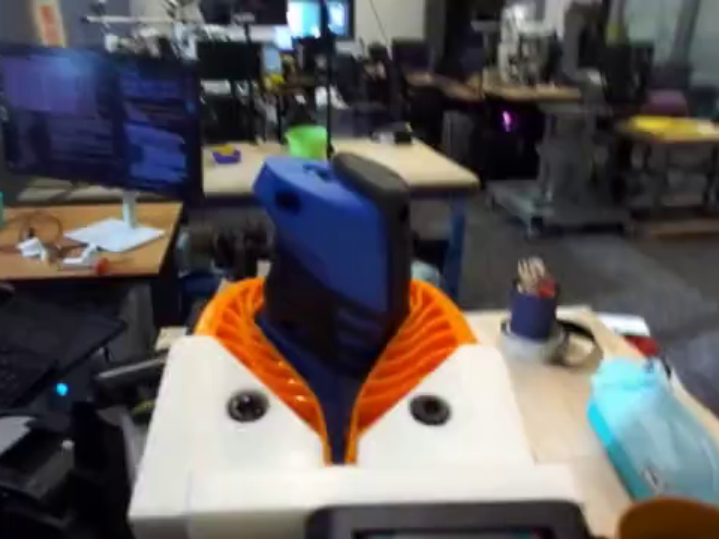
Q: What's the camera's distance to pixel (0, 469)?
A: Approx. 1.1 feet.
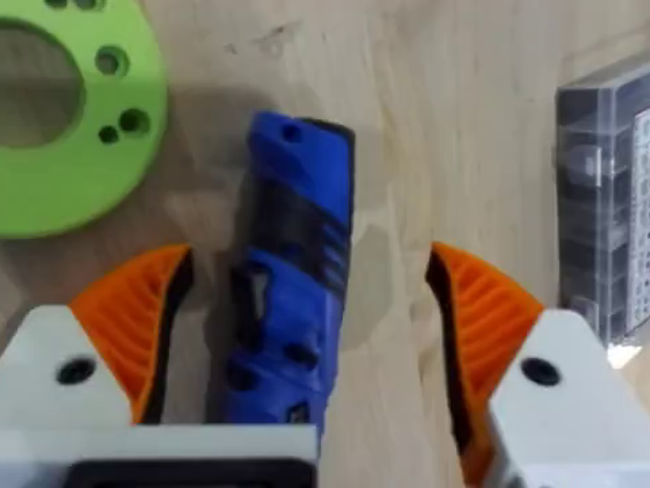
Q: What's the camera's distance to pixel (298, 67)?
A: Approx. 0.7 feet.
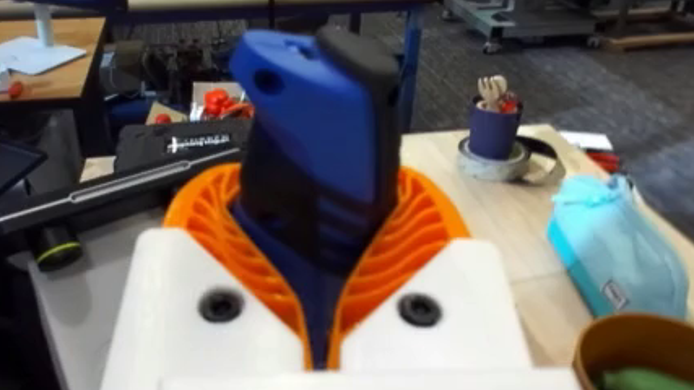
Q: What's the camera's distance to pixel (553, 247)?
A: Approx. 2.6 feet.
